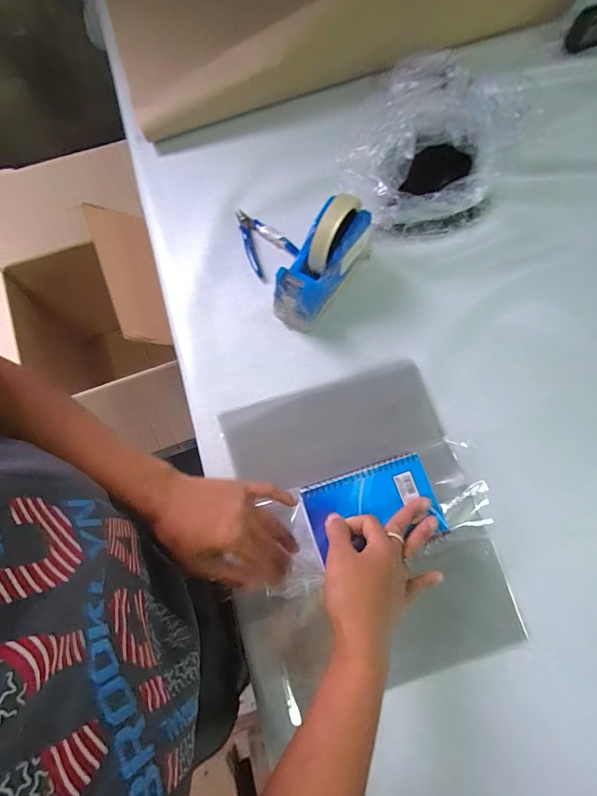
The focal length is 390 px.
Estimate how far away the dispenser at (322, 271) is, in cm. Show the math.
Opposite edges: (361, 203), (279, 319)
Real size ≈ 17.8 cm
Size in pixels = √((361 − 279)² + (319 − 203)²) = 142 px
Distance = focal length × real size / size in pixels = 390 × 17.8 / 142 = 48.9 cm
